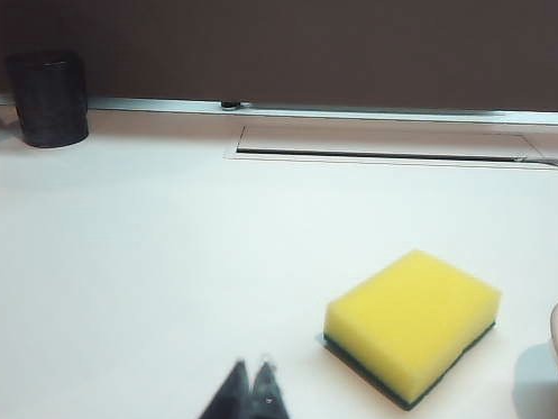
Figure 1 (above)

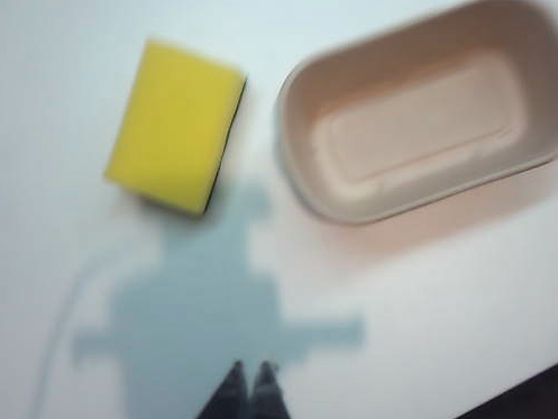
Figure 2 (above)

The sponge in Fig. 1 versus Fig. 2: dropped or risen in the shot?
dropped
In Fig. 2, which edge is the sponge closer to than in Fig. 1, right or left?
left
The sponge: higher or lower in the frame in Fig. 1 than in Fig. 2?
lower
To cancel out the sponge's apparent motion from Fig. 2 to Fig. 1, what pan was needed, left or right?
right
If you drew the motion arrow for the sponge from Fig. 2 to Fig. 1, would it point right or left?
right
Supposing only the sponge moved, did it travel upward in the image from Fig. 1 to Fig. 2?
yes
